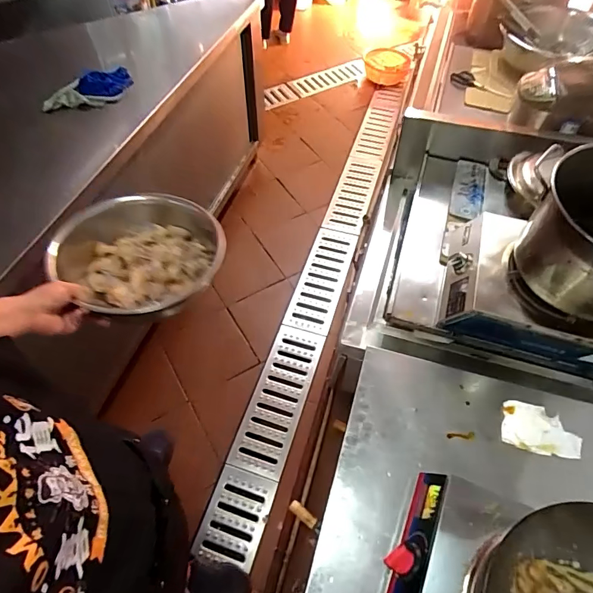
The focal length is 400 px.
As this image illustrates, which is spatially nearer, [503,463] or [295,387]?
[503,463]

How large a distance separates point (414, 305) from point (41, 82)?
4.533 ft

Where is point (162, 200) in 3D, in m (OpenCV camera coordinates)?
(-0.287, -0.206, 0.870)

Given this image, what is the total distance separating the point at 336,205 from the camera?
7.060 feet

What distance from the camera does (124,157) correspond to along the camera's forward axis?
1117 mm

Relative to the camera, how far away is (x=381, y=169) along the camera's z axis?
2.280m

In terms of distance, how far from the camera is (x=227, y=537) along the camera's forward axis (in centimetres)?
131.5

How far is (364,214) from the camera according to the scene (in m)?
2.098

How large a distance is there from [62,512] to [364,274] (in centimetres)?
142.9

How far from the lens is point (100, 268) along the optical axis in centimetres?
83.9

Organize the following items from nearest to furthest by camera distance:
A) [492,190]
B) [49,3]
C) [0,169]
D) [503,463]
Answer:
[503,463], [492,190], [0,169], [49,3]

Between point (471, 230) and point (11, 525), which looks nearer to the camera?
point (11, 525)

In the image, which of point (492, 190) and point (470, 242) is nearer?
point (470, 242)

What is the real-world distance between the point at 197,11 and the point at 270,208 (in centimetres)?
104.8

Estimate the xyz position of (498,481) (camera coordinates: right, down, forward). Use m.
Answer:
(0.390, 0.358, 0.781)

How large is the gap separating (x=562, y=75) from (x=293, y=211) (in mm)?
1220

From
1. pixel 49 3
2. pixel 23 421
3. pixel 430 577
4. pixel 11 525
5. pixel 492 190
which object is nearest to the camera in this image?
pixel 11 525

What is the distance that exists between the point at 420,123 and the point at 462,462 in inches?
38.14

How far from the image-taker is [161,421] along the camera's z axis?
1490 mm

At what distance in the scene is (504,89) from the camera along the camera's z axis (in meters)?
1.538

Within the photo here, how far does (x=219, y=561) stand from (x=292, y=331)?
0.846m

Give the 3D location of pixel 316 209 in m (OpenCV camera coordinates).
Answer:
(0.104, -0.450, 2.104)

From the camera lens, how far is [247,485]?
1.398 metres
